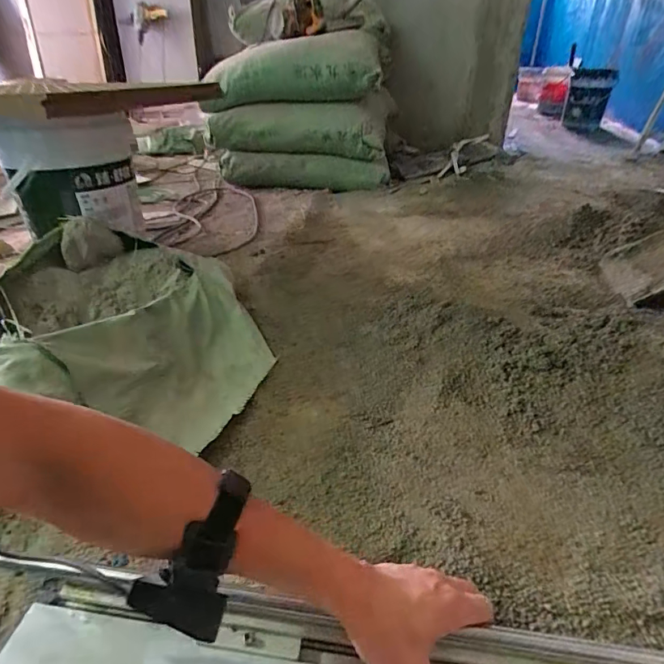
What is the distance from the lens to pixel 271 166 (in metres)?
1.652

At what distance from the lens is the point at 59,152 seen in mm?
1082

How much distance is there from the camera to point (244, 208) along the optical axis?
58.54 inches

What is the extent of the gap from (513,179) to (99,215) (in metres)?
1.562

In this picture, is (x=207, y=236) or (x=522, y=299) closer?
(x=522, y=299)

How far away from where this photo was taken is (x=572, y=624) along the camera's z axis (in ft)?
1.321

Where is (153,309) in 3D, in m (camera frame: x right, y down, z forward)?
(-0.313, -0.040, 0.767)

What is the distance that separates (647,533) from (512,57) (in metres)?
2.219

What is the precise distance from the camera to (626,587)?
0.430 meters

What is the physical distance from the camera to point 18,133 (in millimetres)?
1038

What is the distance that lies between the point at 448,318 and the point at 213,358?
16.94 inches

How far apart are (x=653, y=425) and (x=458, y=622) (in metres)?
0.354

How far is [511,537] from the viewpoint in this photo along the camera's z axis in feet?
1.600

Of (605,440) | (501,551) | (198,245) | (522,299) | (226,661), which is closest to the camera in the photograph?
(226,661)

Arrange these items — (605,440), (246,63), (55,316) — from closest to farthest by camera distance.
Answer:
(605,440), (55,316), (246,63)

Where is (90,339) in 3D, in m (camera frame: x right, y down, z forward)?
(-0.341, 0.011, 0.619)

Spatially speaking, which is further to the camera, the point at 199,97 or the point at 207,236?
the point at 207,236

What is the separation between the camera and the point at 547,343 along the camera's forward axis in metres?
0.644

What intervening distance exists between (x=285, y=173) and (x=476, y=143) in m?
0.980

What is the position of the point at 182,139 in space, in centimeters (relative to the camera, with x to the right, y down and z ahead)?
(-75.3, -96.9, 219.4)

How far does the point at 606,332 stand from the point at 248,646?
58.6cm

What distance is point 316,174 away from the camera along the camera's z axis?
1.622 metres

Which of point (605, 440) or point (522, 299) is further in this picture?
point (522, 299)
